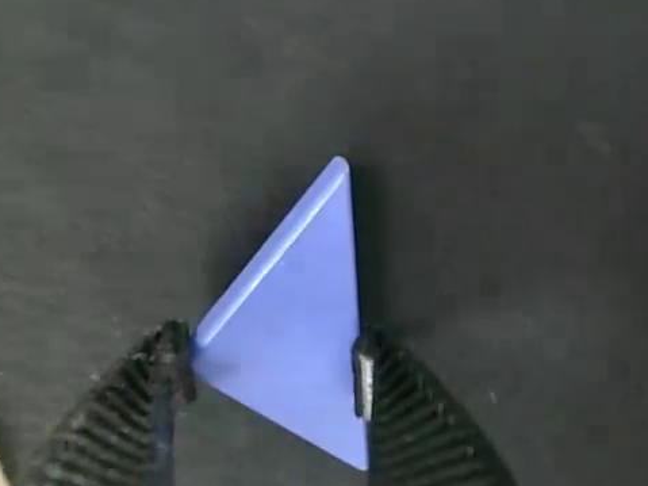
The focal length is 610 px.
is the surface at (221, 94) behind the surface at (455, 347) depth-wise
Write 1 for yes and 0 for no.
0

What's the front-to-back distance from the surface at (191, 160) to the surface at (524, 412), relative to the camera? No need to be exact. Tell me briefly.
1 inch more distance.

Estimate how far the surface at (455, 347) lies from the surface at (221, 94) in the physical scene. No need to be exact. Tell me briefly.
Just about 3 inches.

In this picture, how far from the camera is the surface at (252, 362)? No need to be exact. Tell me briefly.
Its depth is about 5 inches.

